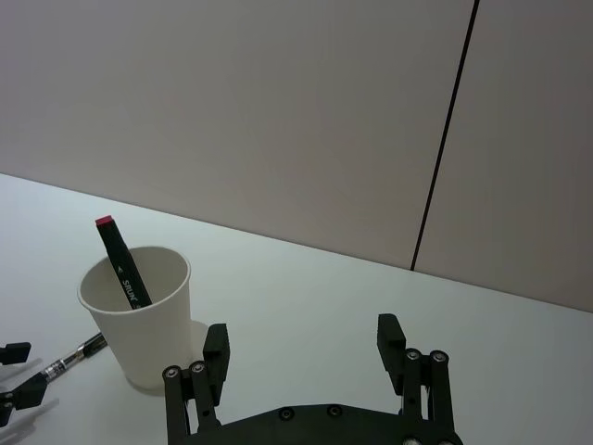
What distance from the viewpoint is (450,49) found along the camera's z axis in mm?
350

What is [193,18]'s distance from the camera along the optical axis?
1.402 ft

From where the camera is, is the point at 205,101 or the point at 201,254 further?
the point at 201,254

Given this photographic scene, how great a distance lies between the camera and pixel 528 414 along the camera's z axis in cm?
33.6

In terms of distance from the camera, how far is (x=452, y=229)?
44.2cm

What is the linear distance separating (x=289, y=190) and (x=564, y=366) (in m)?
0.370

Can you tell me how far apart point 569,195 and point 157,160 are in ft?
1.746

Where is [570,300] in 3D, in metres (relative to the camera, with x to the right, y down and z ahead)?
(0.331, 0.093, 0.433)

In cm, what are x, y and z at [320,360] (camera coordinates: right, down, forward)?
(2.7, 14.3, 37.9)

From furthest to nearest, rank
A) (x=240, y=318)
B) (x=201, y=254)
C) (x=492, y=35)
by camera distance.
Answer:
1. (x=201, y=254)
2. (x=240, y=318)
3. (x=492, y=35)

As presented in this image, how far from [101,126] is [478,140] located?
20.79 inches

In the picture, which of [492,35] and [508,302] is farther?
[508,302]

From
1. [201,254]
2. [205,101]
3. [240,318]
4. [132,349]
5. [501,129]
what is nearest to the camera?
[132,349]

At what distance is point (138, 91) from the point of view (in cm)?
50.6

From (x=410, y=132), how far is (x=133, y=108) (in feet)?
1.261

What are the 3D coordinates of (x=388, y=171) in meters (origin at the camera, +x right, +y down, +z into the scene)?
(0.113, -0.061, 0.436)

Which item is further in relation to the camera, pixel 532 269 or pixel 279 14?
pixel 532 269

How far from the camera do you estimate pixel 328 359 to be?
37.9cm

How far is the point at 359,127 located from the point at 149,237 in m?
0.348

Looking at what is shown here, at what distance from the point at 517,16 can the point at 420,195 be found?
7.67 inches

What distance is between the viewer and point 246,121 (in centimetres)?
47.1

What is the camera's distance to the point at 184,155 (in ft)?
1.754

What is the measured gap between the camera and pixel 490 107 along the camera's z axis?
0.361 metres
